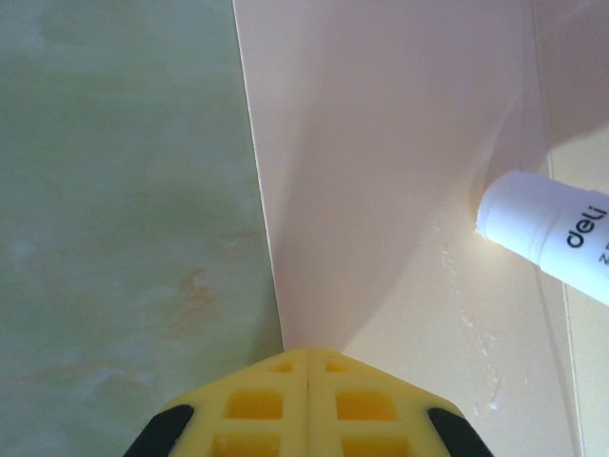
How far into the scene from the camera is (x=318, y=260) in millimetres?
96

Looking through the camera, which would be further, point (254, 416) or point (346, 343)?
point (346, 343)

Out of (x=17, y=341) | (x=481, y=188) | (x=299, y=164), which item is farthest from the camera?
(x=481, y=188)

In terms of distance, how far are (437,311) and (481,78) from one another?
74 mm

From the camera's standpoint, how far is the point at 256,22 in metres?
0.09

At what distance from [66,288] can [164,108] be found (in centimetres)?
4.3

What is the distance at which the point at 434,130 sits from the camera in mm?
109

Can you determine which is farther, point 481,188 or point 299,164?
point 481,188

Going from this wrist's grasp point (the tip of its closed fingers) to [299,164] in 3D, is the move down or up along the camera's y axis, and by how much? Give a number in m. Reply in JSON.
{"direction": "up", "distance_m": 0.046}

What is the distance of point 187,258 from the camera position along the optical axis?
8.4 cm

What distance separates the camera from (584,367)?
0.14 metres

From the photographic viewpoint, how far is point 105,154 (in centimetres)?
7.8

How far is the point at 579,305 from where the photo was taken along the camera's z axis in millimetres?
137

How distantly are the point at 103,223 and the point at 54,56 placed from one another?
3.5cm

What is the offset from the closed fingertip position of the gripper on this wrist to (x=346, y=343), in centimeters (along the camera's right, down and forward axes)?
(1.0, 0.0, 0.3)

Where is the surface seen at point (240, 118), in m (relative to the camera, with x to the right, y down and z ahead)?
(-0.015, -0.026, 0.089)

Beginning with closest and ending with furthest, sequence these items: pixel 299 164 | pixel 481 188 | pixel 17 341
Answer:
pixel 17 341, pixel 299 164, pixel 481 188

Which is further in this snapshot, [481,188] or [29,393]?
[481,188]

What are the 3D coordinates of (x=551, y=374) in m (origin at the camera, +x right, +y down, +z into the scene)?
(0.087, 0.052, 0.130)

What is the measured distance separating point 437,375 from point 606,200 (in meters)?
0.06

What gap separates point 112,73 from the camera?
7.9cm

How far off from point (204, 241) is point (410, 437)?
0.06m

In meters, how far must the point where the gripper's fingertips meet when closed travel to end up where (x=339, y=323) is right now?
0.01

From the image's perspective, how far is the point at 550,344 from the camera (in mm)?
130

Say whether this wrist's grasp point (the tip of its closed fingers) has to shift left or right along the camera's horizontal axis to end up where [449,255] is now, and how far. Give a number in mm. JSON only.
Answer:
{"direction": "right", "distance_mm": 42}

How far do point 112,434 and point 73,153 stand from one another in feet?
0.19

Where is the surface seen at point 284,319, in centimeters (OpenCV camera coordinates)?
(-0.5, 2.2, 9.2)
